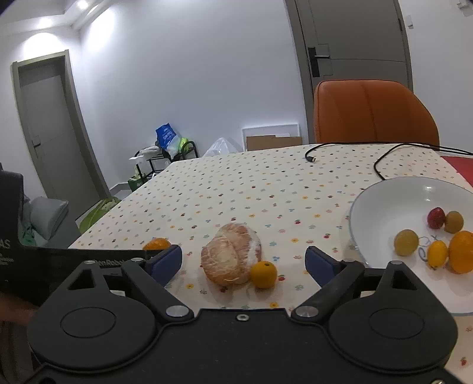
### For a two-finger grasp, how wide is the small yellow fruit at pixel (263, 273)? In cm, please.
2.4cm

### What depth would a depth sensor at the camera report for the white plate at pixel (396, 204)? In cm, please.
22.3cm

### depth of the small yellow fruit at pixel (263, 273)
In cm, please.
18.7cm

